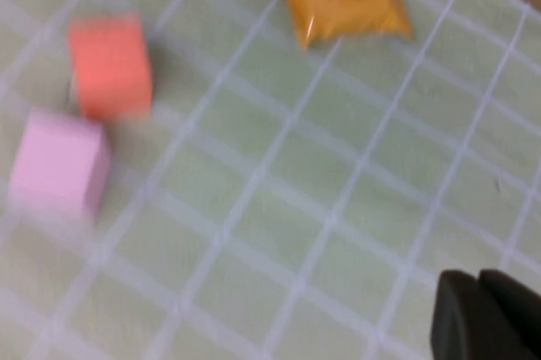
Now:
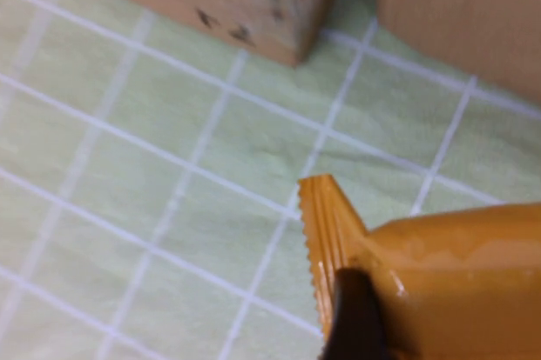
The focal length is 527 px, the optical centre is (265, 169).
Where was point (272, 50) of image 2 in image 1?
out of view
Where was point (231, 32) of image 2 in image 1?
out of view
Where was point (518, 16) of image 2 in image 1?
out of view
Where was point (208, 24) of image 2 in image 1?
out of view
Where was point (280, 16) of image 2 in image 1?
out of view
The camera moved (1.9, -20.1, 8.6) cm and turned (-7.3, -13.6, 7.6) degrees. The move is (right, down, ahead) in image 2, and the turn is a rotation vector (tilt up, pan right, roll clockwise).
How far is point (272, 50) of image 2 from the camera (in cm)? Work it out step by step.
In image 1: out of view, so can't triangulate
Depth ≈ 24.3 cm
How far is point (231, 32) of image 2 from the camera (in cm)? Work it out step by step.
In image 1: out of view, so can't triangulate
Depth ≈ 24.1 cm
